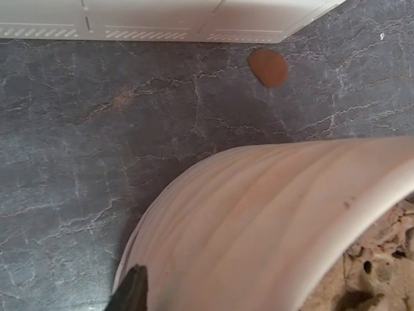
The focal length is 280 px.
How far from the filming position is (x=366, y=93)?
11.36 inches

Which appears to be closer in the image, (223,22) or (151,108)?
(223,22)

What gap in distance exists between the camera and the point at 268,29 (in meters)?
0.219

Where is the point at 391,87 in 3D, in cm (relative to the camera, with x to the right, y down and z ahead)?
(19.3, -6.7, 29.8)

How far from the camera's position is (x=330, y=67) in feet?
0.901

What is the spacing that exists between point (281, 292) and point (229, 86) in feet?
0.645

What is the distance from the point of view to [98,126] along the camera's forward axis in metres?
0.212

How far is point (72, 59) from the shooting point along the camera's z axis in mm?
204

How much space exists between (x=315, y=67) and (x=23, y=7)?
24.0cm

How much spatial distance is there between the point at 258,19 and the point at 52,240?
0.682 feet

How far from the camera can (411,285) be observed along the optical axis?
0.159m

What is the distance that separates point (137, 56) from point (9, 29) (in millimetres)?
86

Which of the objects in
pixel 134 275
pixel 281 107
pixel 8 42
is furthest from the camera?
pixel 281 107

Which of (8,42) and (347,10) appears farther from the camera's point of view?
(347,10)

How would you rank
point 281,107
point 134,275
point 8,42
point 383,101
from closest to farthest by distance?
point 134,275 < point 8,42 < point 281,107 < point 383,101

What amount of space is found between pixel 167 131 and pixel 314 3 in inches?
5.34

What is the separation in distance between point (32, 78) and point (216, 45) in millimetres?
145

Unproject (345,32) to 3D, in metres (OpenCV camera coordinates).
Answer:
(0.139, -0.117, 0.279)

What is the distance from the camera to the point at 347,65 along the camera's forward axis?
280 millimetres

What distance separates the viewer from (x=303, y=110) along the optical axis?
0.266 m

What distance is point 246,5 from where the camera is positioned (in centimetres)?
17.2

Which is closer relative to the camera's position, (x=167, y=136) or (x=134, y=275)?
(x=134, y=275)

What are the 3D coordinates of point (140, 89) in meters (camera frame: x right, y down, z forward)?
(-0.053, -0.049, 0.220)
